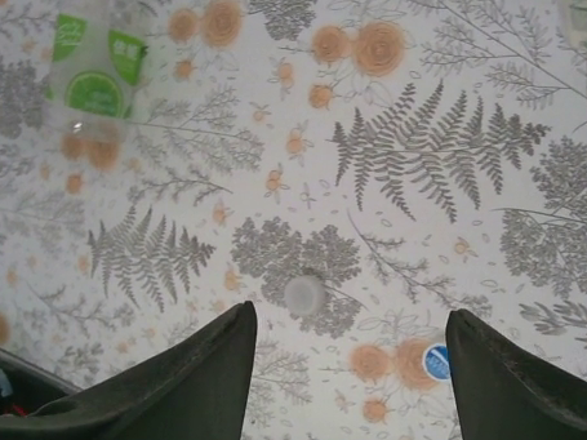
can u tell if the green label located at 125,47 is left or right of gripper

Left.

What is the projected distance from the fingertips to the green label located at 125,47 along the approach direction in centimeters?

~33.5 cm.

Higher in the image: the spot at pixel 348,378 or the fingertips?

The fingertips.

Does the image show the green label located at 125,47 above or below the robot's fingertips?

Above.

